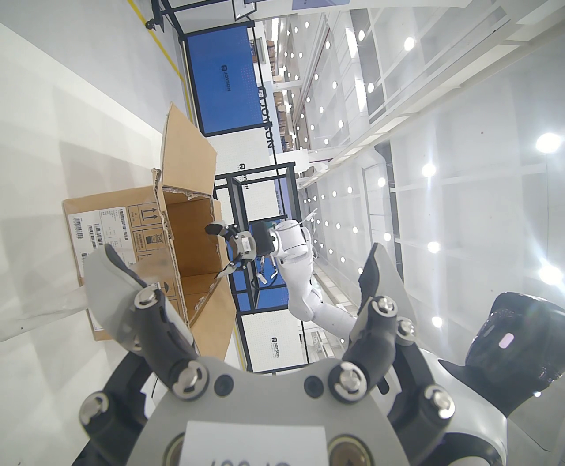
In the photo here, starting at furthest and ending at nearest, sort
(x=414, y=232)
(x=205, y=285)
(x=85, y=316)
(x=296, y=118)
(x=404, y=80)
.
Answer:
(x=296, y=118) > (x=414, y=232) > (x=404, y=80) > (x=205, y=285) > (x=85, y=316)

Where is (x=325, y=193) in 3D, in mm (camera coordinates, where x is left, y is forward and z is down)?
(-1697, 6501, -1336)

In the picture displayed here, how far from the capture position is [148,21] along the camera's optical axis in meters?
2.007

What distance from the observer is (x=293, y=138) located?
601.0 cm

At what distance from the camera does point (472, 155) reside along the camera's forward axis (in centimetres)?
284.1

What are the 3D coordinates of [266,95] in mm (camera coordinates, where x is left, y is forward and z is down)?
(53, 3046, -2070)

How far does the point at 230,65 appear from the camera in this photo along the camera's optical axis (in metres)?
3.006

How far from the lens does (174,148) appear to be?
1.072 ft

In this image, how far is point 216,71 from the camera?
3013 mm

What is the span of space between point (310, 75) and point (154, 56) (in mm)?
4465

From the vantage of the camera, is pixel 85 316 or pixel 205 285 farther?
pixel 205 285

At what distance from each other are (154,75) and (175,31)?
1447mm

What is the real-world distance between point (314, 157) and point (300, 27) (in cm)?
293.7

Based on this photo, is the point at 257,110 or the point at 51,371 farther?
the point at 257,110

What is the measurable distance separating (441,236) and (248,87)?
13.002 feet

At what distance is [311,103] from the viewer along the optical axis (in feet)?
18.684

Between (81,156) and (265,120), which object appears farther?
(265,120)

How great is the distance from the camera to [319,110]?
5.724 m

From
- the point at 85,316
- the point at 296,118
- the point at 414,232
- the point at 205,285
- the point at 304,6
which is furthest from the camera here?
the point at 296,118

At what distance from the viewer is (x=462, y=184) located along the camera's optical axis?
119.53 inches

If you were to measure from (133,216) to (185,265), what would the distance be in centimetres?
33.9

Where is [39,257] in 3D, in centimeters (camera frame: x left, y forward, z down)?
(30.9, 26.2, 2.7)

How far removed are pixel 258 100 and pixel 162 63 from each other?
130.4cm
